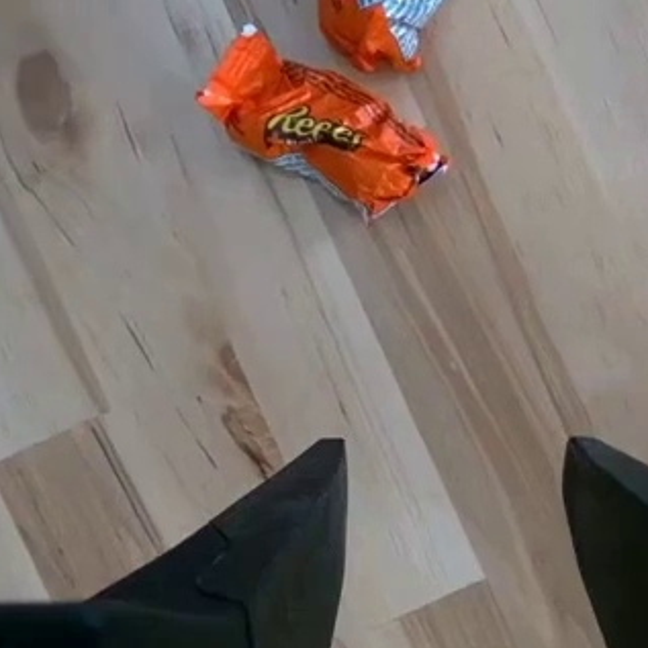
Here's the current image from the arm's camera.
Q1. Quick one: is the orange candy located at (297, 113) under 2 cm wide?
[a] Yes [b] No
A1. [b]

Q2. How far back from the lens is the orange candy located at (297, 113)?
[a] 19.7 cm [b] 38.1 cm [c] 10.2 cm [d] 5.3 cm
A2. [a]

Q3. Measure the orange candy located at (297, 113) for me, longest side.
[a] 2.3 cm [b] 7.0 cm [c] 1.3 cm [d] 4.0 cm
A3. [b]

